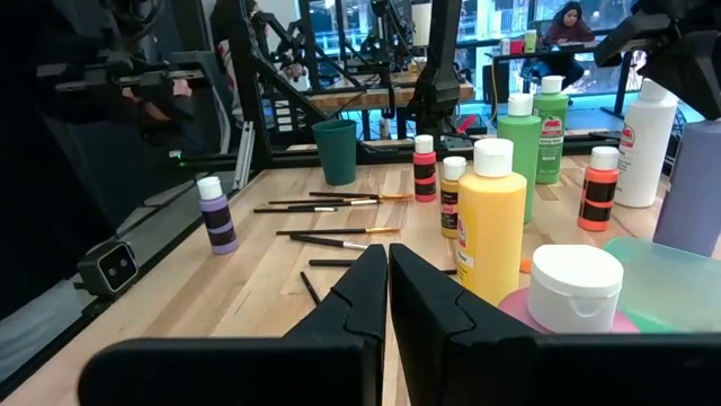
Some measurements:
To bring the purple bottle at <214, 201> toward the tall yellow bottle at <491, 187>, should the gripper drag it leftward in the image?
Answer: no
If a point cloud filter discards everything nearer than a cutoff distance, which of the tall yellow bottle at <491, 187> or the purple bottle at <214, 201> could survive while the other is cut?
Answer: the purple bottle
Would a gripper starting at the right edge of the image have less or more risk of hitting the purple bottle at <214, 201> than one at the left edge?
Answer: less
